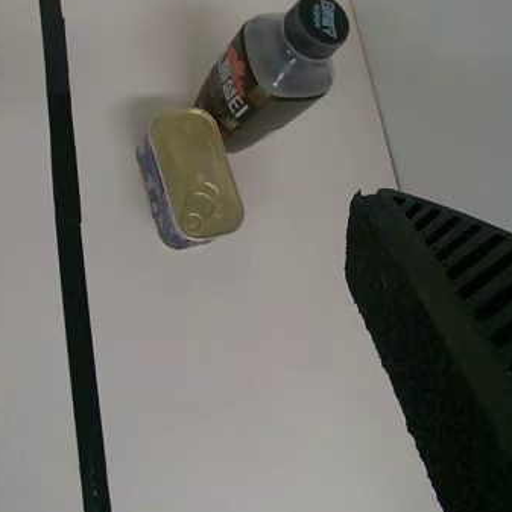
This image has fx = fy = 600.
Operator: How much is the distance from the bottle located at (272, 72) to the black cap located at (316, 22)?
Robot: 4.4 centimeters
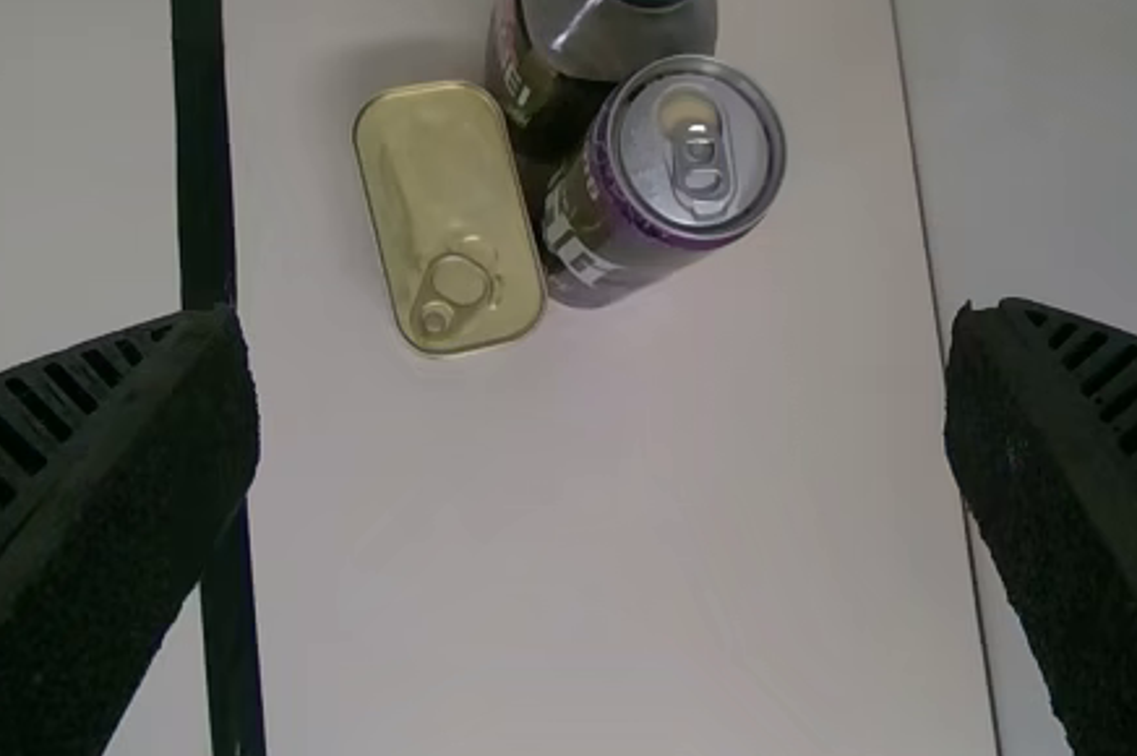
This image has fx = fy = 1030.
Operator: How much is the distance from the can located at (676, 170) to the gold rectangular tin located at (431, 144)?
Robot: 12.3 centimeters
